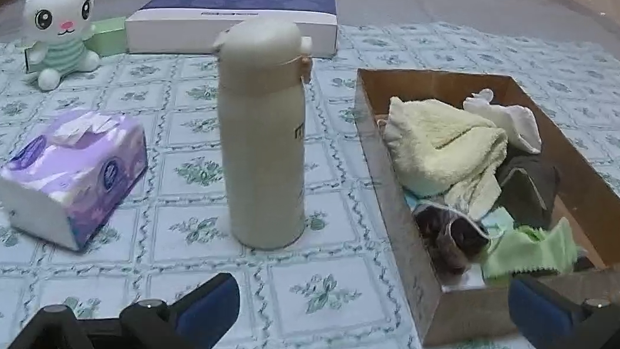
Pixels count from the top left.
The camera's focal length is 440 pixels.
(1) Pick the nearer of the blue-and-white box seen at (186, 18) and the cream thermos bottle. Tell me briefly.
Solution: Pretty sure it's the cream thermos bottle.
(2) Not the length, the width: how wide is the cream thermos bottle? Use inches. Tell me briefly.
Solution: Just about 2.5 inches.
